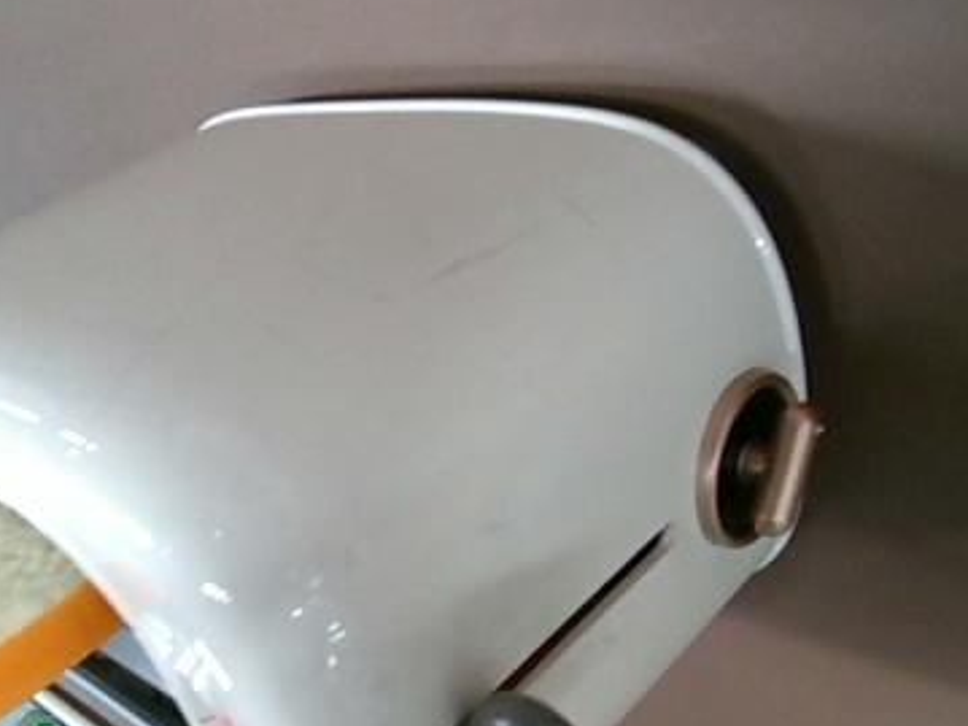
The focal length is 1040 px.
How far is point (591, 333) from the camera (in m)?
0.19
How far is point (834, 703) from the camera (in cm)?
31.9
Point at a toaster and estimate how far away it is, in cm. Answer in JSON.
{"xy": [403, 403], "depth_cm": 17.4}
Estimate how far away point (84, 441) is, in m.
0.17
